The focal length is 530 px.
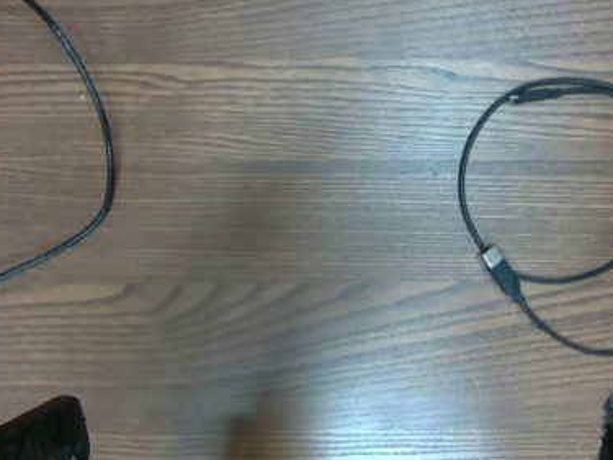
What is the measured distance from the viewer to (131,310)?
0.415 meters

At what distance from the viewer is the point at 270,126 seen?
1.287ft

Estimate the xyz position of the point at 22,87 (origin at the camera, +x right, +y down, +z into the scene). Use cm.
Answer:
(-20.4, -10.3, 40.1)

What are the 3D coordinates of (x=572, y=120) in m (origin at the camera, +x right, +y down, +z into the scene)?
(0.197, -0.081, 0.378)

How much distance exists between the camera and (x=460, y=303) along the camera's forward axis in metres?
0.399

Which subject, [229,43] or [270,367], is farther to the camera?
[270,367]

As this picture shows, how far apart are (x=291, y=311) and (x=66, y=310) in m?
0.172

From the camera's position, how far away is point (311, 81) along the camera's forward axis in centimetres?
38.7

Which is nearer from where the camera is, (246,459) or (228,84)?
(228,84)

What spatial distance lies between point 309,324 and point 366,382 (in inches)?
2.52

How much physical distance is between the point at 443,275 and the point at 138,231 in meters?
0.232

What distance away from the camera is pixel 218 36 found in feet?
1.272

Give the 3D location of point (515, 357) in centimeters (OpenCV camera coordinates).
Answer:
(16.4, 10.0, 40.1)

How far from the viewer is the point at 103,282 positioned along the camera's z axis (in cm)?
41.4

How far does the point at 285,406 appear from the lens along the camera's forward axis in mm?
417

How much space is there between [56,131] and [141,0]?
0.113 meters

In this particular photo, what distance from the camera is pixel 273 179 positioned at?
39.7cm

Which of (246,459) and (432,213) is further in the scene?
(246,459)

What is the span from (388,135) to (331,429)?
23.3 cm

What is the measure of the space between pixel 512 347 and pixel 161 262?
0.277 metres

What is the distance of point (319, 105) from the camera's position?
1.275ft
